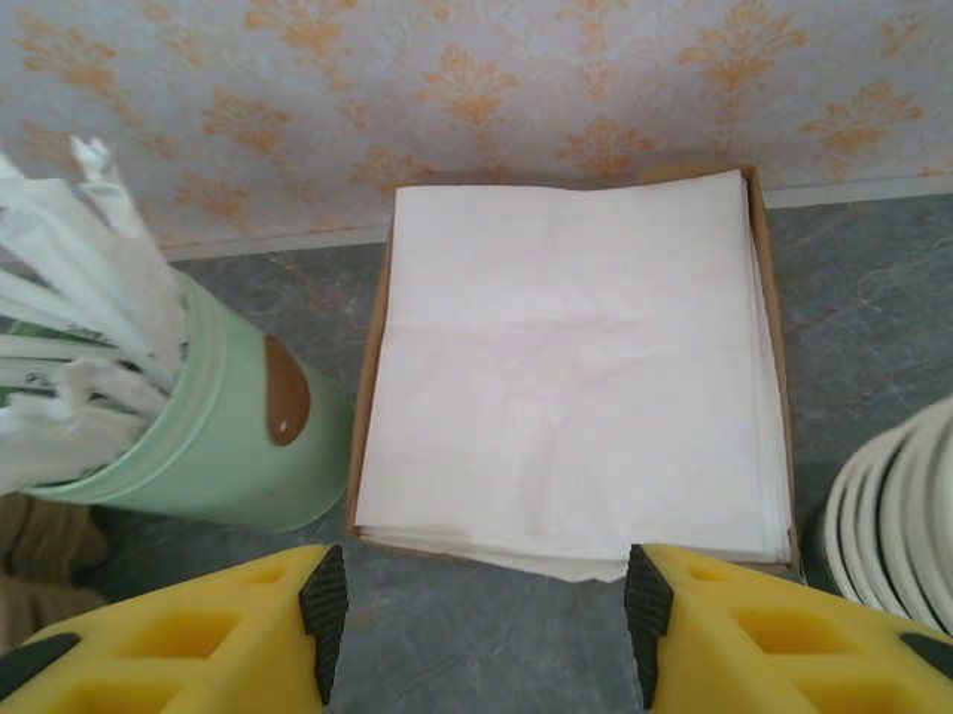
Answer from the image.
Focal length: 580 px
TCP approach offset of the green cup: 15.2 centimetres
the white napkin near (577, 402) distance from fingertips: 21.1 centimetres
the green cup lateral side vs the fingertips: Left
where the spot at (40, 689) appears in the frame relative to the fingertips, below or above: Below
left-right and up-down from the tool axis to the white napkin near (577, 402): Right: 4.8 centimetres and down: 8.1 centimetres
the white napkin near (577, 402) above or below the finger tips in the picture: Above
